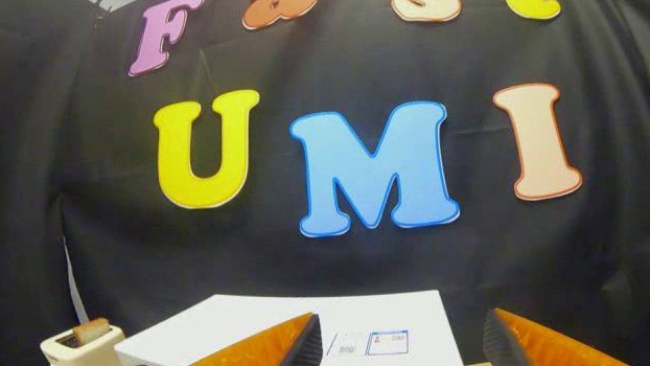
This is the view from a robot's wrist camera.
Operator: Say the depth of pixel column 430, row 154. Answer in cm.
Robot: ~67.9 cm
Operator: Say the depth of pixel column 543, row 179. Answer in cm.
Robot: ~60.9 cm
Operator: Say the depth of pixel column 378, row 314. Answer in cm.
Robot: ~41.9 cm
Operator: Say the depth of pixel column 488, row 1. Answer in cm.
Robot: ~70.3 cm
